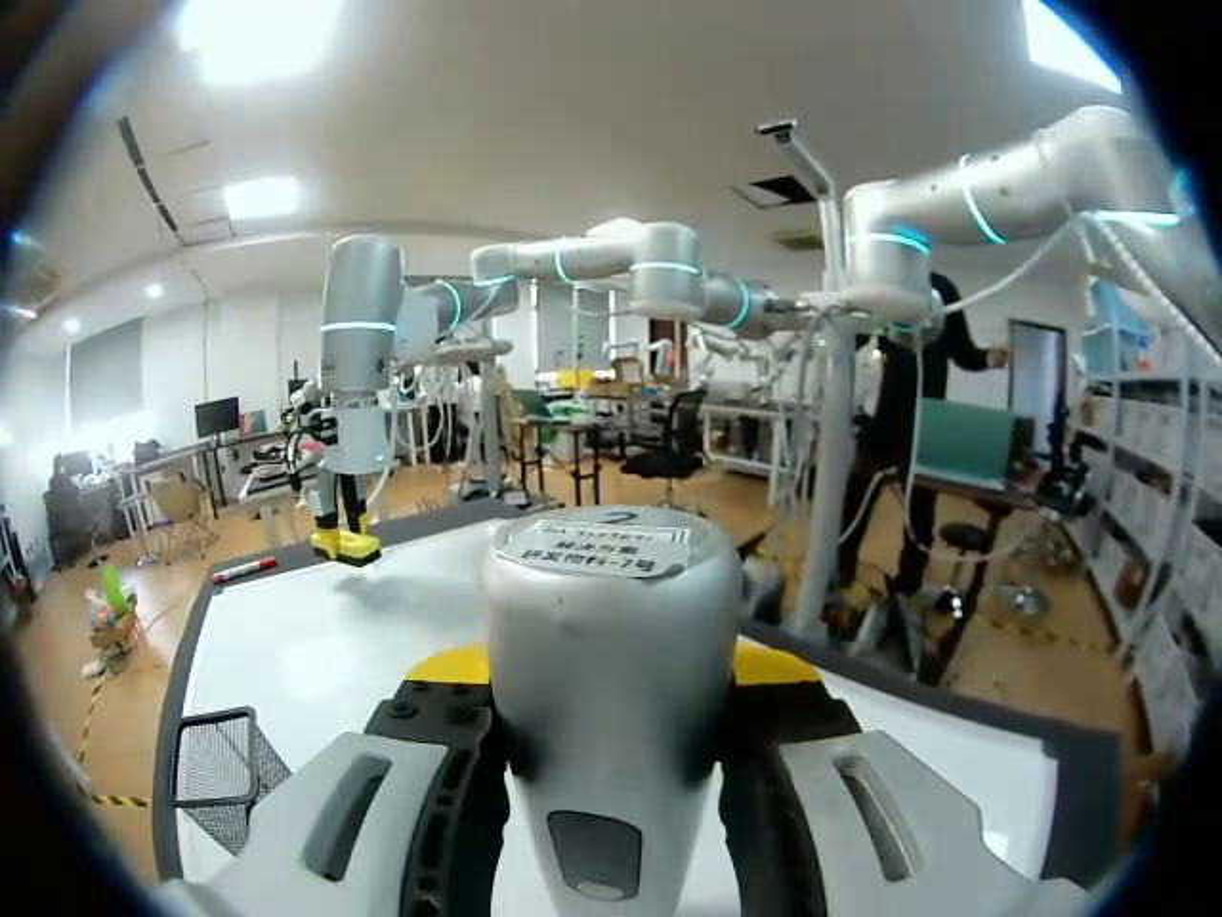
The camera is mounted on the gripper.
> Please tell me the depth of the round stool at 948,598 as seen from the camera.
54.6in
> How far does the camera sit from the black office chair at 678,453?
100.3in
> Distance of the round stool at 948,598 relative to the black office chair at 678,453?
71.2in
